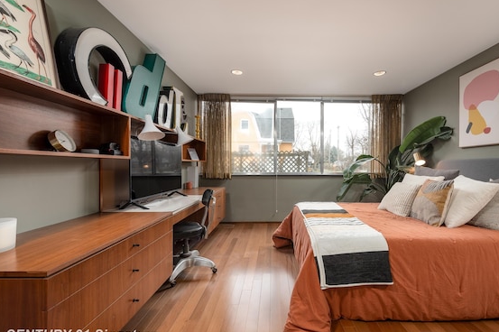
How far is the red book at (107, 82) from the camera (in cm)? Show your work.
Edge pixels: (108, 63), (107, 106)
Real size ≈ 33.2 cm
Size in the image = √((108 - 107)² + (106 - 63)²) = 43 px
Focal length ≈ 240 px
Depth = focal length · real size / size in the image = 240 · 33.2 / 43 = 185.3 cm
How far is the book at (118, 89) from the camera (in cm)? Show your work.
Edge pixels: (119, 69), (117, 109)
Real size ≈ 32.9 cm
Size in the image = √((119 - 117)² + (109 - 69)²) = 40 px
Depth = focal length · real size / size in the image = 240 · 32.9 / 40 = 197.4 cm
